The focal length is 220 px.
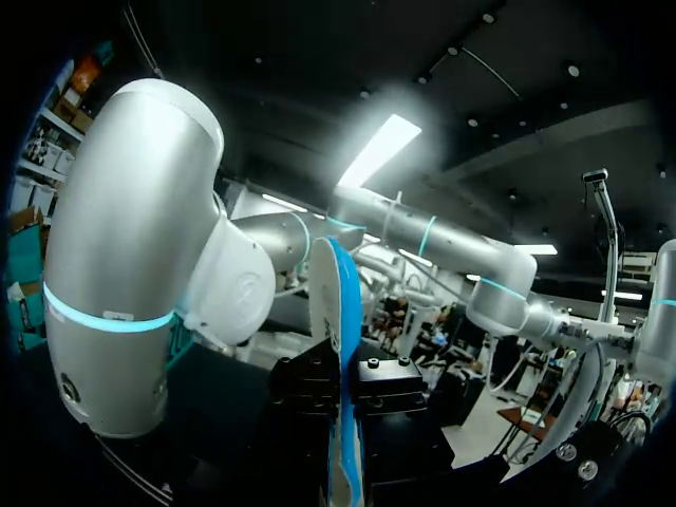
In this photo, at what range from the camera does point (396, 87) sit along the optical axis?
160.8 cm

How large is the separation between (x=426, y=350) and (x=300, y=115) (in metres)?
3.206

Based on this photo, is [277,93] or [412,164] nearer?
[277,93]

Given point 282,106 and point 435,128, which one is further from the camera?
point 282,106

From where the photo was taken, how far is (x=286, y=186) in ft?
14.581

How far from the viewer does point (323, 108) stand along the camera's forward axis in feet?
7.273

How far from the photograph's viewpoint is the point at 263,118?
267.0 centimetres

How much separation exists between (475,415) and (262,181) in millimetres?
5448

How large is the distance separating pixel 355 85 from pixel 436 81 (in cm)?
81.5

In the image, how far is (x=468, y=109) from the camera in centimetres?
150.2

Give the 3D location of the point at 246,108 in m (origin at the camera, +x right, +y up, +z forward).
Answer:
(-1.415, 2.205, 2.469)

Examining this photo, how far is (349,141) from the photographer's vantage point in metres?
2.718

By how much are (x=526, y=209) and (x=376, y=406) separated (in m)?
3.748

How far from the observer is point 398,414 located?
0.202 feet

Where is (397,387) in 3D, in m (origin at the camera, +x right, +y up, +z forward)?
(0.020, -0.048, 0.073)

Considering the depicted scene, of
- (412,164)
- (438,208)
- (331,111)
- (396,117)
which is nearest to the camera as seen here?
(396,117)

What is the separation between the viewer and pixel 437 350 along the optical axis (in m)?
2.054

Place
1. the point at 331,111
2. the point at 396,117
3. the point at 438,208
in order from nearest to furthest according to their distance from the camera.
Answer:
the point at 396,117 → the point at 331,111 → the point at 438,208

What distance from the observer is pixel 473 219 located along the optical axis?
3.390 meters

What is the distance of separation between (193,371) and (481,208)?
370.7 cm

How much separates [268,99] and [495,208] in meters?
3.653

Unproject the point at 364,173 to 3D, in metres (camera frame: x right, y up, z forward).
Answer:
(0.228, 0.935, 2.296)

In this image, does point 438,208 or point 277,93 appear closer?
point 277,93
